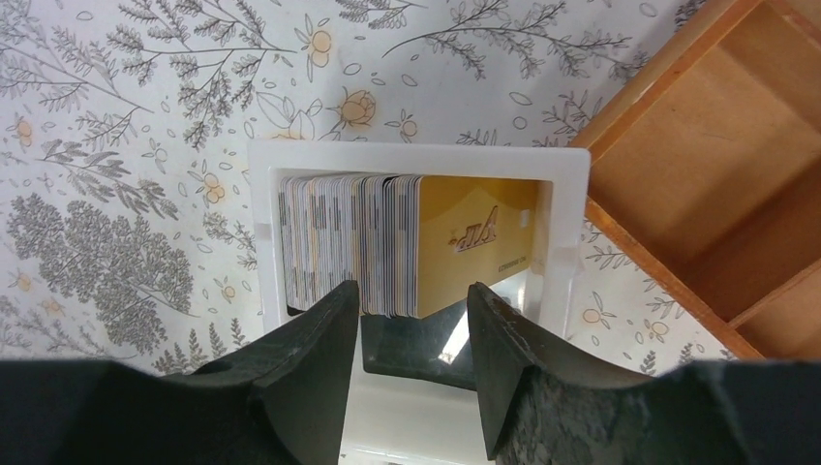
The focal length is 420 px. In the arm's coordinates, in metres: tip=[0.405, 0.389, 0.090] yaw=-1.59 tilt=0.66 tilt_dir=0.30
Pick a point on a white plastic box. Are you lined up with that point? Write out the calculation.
White plastic box: at (411, 417)
Spot straight below the gripper: (416, 283)
Offset right in the picture ≈ -0.017 m
Offset up in the picture ≈ -0.103 m
Picture right, in the arm's axes = (cos(yaw), sin(yaw)) = (cos(-1.59), sin(-1.59)) = (-0.019, -1.000)
Picture up, in the arm's axes = (-sin(yaw), cos(yaw)) = (1.000, -0.019)
Move = offset right × picture right + offset up × picture up = -0.017 × (-0.019, -1.000) + (-0.103) × (1.000, -0.019) = (-0.103, 0.019) m
Goal = tip + move = (0.405, 0.389) + (-0.103, 0.019) = (0.302, 0.408) m
Length of the move = √((-0.103)² + 0.019²) = 0.105 m
Lined up (within 0.02 m)? 0.105 ≥ 0.02, so no
